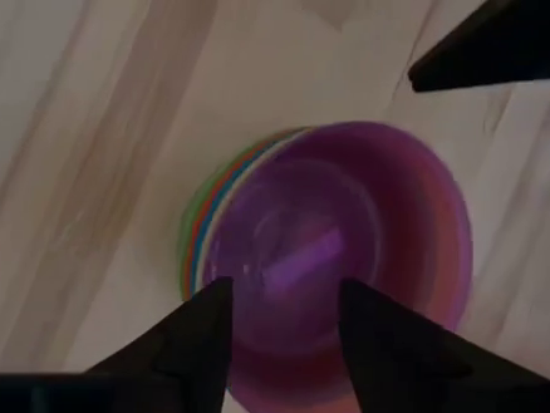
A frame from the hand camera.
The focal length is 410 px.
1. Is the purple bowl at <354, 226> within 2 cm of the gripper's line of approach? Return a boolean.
False
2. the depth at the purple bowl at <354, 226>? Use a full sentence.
From the lens, the purple bowl at <354, 226> is about 19.2 cm away.
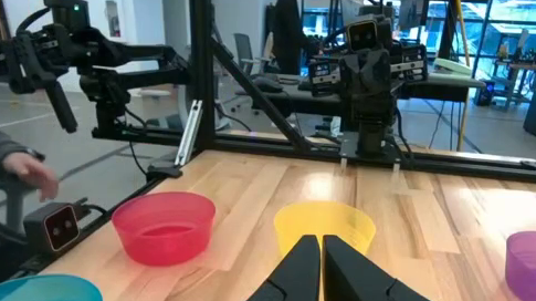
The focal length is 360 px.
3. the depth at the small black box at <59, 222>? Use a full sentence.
From the lens, the small black box at <59, 222> is about 39.8 cm away.
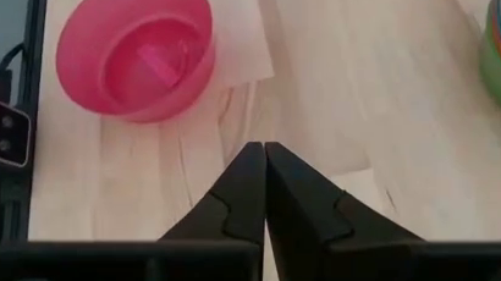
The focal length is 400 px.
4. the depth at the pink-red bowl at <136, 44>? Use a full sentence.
From the lens, the pink-red bowl at <136, 44> is about 32.7 cm away.
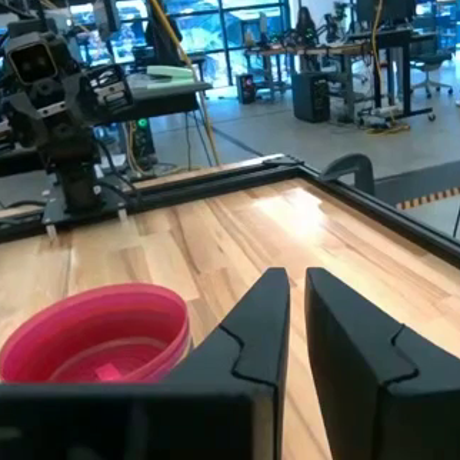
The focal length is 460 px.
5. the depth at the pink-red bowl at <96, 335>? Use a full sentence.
From the lens, the pink-red bowl at <96, 335> is about 34.6 cm away.
